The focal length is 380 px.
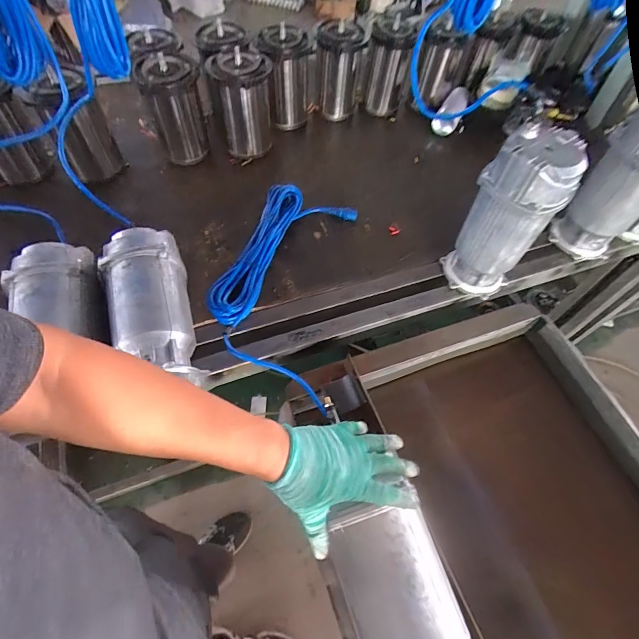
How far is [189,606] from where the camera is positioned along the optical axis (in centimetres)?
37.5

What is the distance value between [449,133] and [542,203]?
0.629 meters

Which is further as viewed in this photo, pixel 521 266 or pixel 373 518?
pixel 521 266

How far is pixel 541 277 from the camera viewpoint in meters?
0.851

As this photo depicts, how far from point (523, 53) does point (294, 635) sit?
6.107 feet

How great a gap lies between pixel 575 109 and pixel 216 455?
141.2 centimetres

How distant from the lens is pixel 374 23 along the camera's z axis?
3.224ft

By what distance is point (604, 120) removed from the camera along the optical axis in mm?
1141

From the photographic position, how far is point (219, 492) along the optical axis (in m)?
1.316

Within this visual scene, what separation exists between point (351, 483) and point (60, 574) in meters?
0.279

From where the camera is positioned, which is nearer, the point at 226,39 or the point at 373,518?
the point at 373,518

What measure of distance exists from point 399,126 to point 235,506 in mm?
1349

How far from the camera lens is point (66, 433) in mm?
343

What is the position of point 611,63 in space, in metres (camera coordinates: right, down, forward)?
(0.820, -0.717, 1.065)

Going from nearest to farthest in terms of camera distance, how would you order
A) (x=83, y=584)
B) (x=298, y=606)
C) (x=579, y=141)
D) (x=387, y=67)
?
(x=83, y=584) → (x=579, y=141) → (x=387, y=67) → (x=298, y=606)

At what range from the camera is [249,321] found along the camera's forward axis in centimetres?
72.1

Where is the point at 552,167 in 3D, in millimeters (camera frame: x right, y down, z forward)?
(337, -220, 548)

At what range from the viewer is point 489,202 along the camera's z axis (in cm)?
62.9

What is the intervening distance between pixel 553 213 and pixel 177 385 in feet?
2.011

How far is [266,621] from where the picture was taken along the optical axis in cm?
114.9

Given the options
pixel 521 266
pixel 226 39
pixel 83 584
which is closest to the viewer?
pixel 83 584

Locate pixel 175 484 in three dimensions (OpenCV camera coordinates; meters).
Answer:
(-0.498, 0.568, 1.307)

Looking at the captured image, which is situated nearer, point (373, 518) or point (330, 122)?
point (373, 518)
